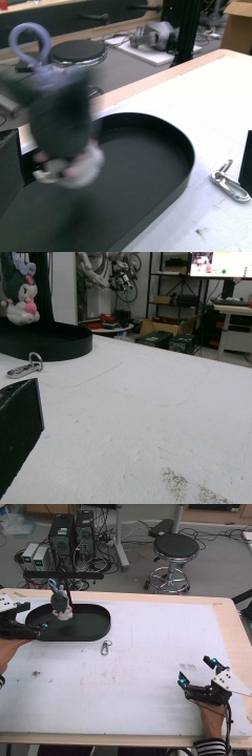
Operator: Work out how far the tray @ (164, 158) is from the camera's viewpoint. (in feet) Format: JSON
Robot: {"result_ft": 1.1}
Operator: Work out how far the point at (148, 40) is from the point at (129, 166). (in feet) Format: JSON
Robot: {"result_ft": 7.2}
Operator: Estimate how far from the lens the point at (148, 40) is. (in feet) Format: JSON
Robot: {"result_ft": 7.6}
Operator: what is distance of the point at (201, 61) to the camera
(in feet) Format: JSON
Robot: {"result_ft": 2.2}
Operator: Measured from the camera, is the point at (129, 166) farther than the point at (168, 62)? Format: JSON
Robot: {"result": false}
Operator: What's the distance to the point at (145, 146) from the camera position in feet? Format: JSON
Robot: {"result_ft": 1.1}
